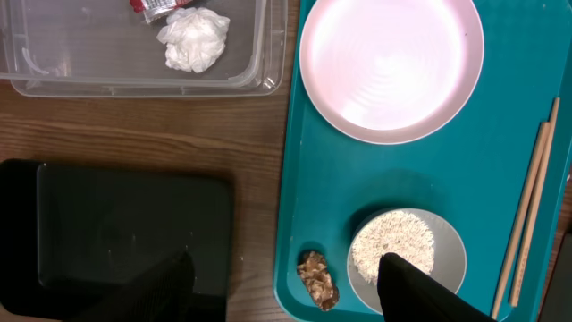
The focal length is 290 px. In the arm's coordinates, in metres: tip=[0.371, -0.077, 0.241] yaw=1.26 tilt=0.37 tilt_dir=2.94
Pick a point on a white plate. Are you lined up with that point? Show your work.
White plate: pixel (391, 52)
Where the gripper would land: (294, 171)
Error right in the image ≈ 0.105 m
Error up in the image ≈ 0.134 m
Image right, in the arm's axes = (cos(yaw), sin(yaw)) = (cos(1.26), sin(1.26)) = (0.306, 0.952)
Image up, in the arm's axes = (-sin(yaw), cos(yaw)) = (-0.952, 0.306)
Move = error right * image right + error up * image up = 0.105 * (0.306, 0.952) + 0.134 * (-0.952, 0.306) = (-0.095, 0.141) m
Goal = tip + move = (0.371, -0.077) + (-0.095, 0.141) = (0.276, 0.064) m
Distance to move = sqrt((-0.095)^2 + 0.141^2) = 0.170 m
Lined up (within 0.02 m)? 0.170 >= 0.02, so no
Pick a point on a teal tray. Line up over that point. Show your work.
Teal tray: pixel (453, 173)
Where the gripper would land: (294, 171)
Error right in the image ≈ 0.182 m
Error up in the image ≈ 0.001 m
Image right, in the arm's axes = (cos(yaw), sin(yaw)) = (cos(1.26), sin(1.26)) = (0.306, 0.952)
Image up, in the arm's axes = (-sin(yaw), cos(yaw)) = (-0.952, 0.306)
Move = error right * image right + error up * image up = 0.182 * (0.306, 0.952) + 0.001 * (-0.952, 0.306) = (0.055, 0.174) m
Goal = tip + move = (0.371, -0.077) + (0.055, 0.174) = (0.426, 0.097) m
Distance to move = sqrt(0.055^2 + 0.174^2) = 0.182 m
Already lined up (within 0.02 m)? 0.182 >= 0.02, so no
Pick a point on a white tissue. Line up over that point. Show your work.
White tissue: pixel (193, 32)
Where the gripper would land: (294, 171)
Error right in the image ≈ -0.102 m
Error up in the image ≈ 0.145 m
Image right, in the arm's axes = (cos(yaw), sin(yaw)) = (cos(1.26), sin(1.26)) = (0.306, 0.952)
Image up, in the arm's axes = (-sin(yaw), cos(yaw)) = (-0.952, 0.306)
Move = error right * image right + error up * image up = -0.102 * (0.306, 0.952) + 0.145 * (-0.952, 0.306) = (-0.169, -0.053) m
Goal = tip + move = (0.371, -0.077) + (-0.169, -0.053) = (0.202, -0.130) m
Distance to move = sqrt((-0.169)^2 + (-0.053)^2) = 0.177 m
Already lined up (within 0.02 m)? 0.177 >= 0.02, so no
